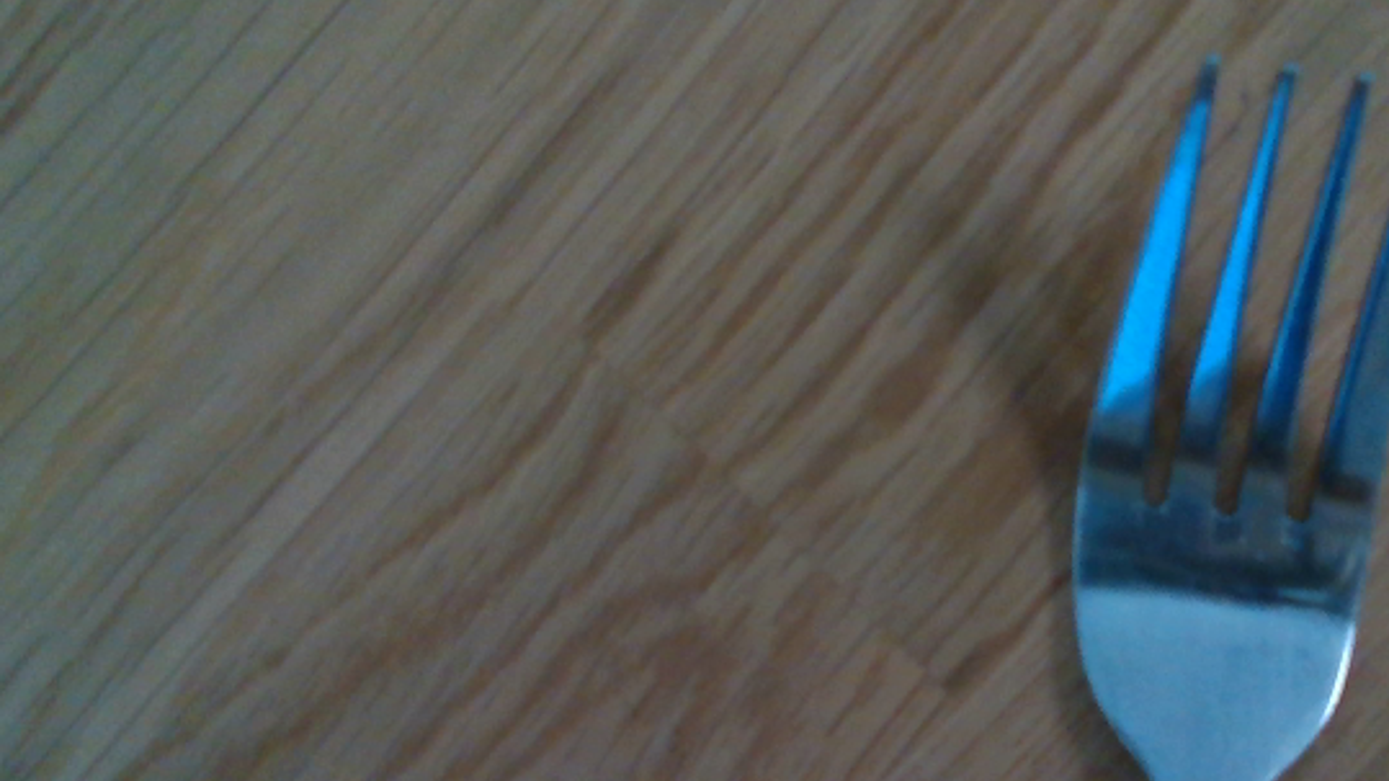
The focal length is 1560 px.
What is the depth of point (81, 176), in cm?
15.0
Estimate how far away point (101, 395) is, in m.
0.148
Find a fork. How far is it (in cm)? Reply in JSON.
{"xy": [1217, 614], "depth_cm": 14.6}
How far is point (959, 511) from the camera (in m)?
0.149
